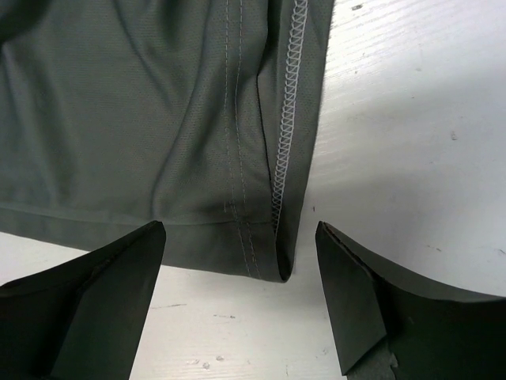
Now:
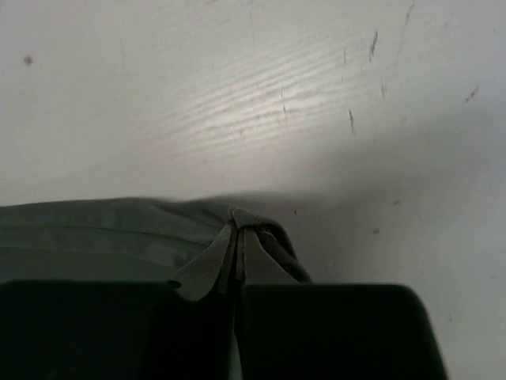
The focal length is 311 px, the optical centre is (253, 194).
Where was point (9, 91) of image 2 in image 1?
out of view
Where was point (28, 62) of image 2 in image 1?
out of view
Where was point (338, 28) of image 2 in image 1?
out of view
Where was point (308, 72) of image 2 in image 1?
out of view
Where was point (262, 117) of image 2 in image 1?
out of view
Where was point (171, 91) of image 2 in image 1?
out of view
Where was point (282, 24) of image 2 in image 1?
out of view
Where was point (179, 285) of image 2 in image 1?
on the gripper
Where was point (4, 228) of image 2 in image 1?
out of view
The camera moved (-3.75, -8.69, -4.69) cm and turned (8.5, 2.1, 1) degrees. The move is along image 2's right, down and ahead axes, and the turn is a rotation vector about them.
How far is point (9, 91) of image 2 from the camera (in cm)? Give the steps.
Match in image 1: out of view, so can't triangulate
Depth ≈ 22.8 cm
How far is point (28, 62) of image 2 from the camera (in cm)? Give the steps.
Match in image 1: out of view, so can't triangulate
Depth ≈ 22.1 cm
